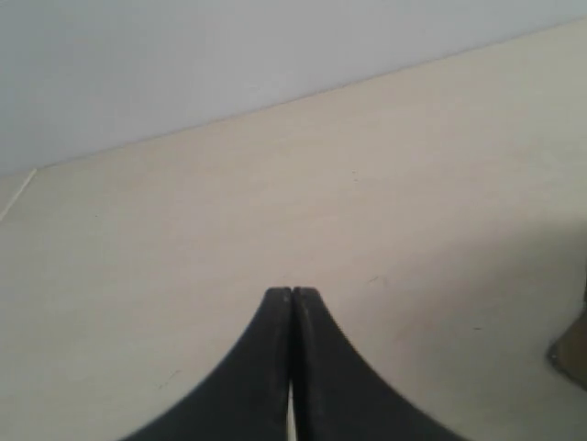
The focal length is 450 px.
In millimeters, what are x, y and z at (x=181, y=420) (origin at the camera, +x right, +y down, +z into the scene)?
(-15, 30, 62)

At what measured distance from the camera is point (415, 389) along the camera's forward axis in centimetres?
27.7

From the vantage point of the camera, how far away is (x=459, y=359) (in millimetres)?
286

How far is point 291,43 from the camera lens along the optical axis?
2.034ft

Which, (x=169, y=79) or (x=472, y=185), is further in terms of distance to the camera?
(x=169, y=79)

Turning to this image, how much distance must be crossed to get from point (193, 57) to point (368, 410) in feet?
2.005

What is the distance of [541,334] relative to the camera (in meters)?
0.287

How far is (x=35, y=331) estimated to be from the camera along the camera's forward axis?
400 millimetres

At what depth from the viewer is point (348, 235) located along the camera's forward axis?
40.2 centimetres

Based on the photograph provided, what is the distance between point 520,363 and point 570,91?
35.9 cm

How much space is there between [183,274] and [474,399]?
0.846 feet

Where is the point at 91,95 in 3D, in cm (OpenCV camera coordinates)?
(-27.8, -14.6, 63.2)

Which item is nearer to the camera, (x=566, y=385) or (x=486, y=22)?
(x=566, y=385)

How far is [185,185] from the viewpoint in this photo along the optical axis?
54.3 cm

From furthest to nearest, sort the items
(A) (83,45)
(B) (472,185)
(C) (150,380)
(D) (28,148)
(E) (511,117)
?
(D) (28,148) → (A) (83,45) → (E) (511,117) → (B) (472,185) → (C) (150,380)

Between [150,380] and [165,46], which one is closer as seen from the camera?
[150,380]

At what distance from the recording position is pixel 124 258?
0.455 metres

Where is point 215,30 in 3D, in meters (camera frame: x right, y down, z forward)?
(-0.101, -0.223, 0.598)

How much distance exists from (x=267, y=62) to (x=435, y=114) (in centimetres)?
24.3

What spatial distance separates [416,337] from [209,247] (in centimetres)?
21.4

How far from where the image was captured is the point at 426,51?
64.9 centimetres

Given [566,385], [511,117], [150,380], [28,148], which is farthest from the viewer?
[28,148]

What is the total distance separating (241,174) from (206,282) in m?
0.172
